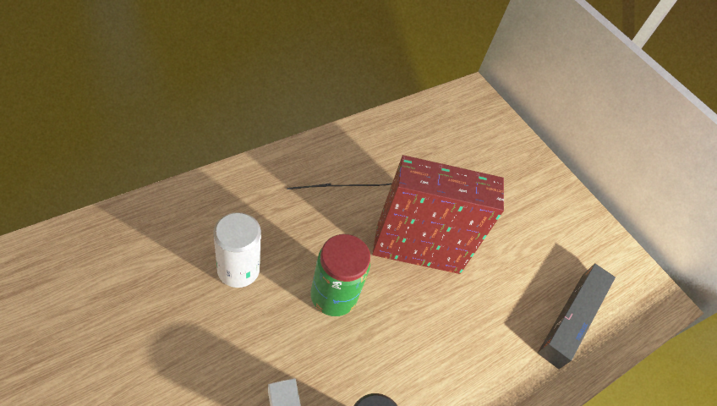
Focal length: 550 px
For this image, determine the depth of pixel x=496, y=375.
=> About 84.9cm from the camera.
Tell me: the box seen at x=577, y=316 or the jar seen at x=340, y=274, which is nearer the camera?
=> The jar.
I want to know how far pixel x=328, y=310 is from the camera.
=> The camera is 83.9cm from pixel x=328, y=310.
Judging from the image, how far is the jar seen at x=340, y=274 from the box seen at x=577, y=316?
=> About 40.6cm.
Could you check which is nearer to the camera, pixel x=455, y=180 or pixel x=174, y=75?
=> The closer one is pixel x=455, y=180.
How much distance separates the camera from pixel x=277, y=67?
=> It's roughly 218.0cm from the lens.
